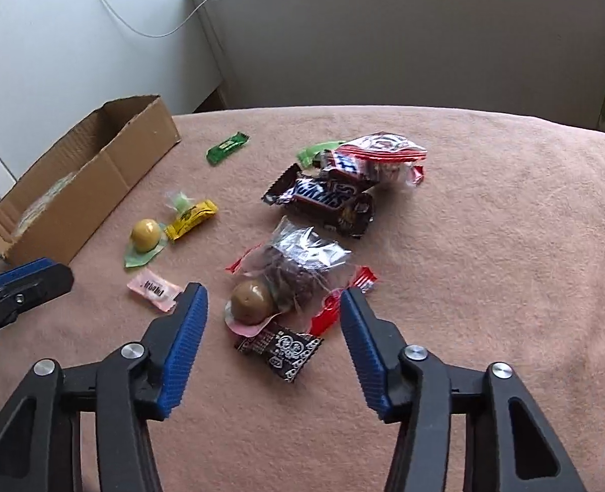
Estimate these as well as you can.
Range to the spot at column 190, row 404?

The depth is 0.15 metres.

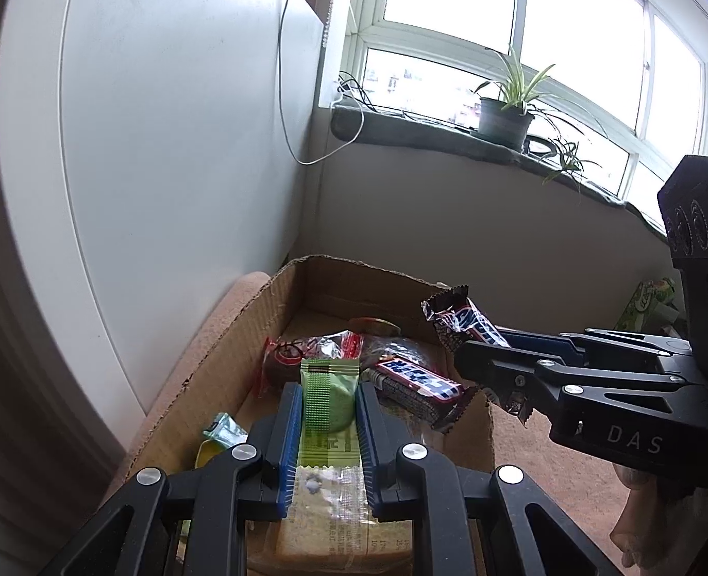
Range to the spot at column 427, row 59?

The depth is 1.10 metres.

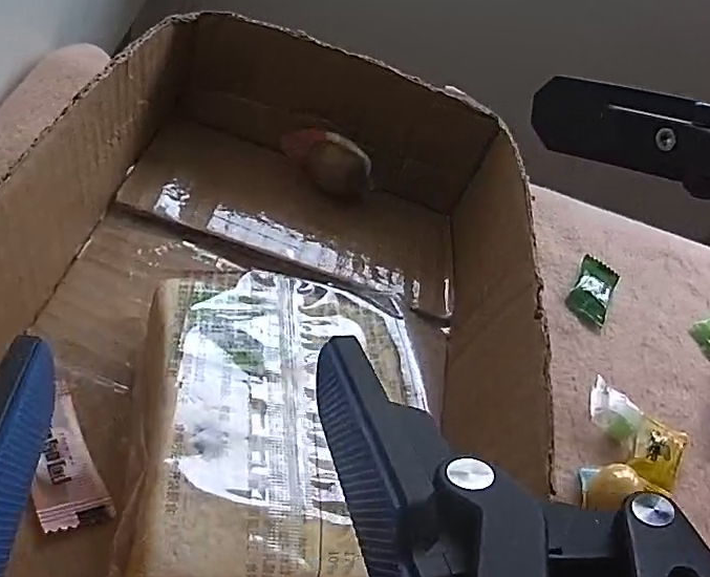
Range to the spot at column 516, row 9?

The depth is 0.72 metres.

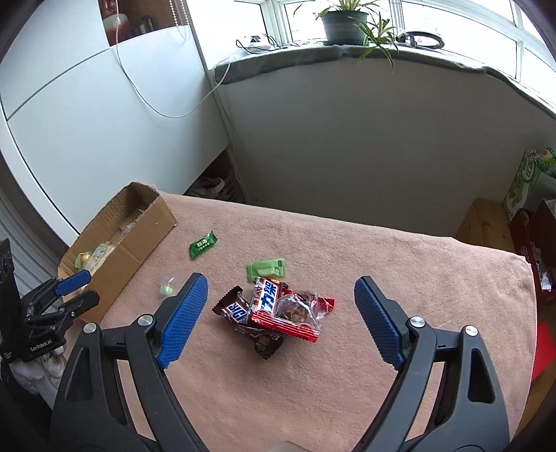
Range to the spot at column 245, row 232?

The depth is 0.30 metres.

